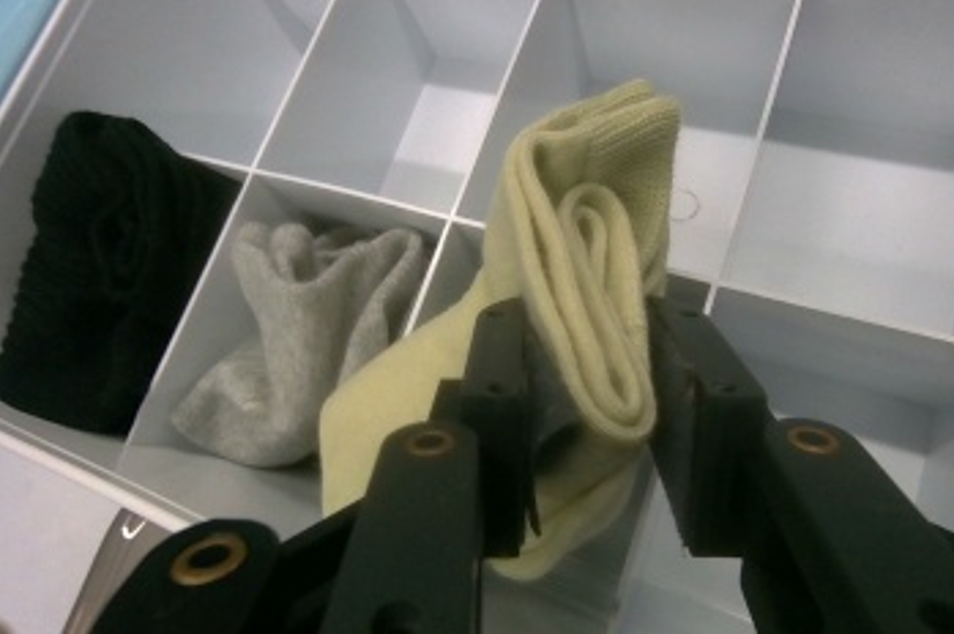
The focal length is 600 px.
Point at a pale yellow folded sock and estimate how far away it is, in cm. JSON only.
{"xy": [597, 291], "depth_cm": 9.1}
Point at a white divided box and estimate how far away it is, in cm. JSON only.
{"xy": [914, 184], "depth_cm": 16.8}
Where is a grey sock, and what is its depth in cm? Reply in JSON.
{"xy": [293, 342], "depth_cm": 13.1}
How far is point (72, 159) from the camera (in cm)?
15.1
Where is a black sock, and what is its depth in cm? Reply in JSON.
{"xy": [94, 282], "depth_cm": 15.6}
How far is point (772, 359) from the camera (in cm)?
15.4
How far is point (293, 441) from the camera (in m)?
0.144
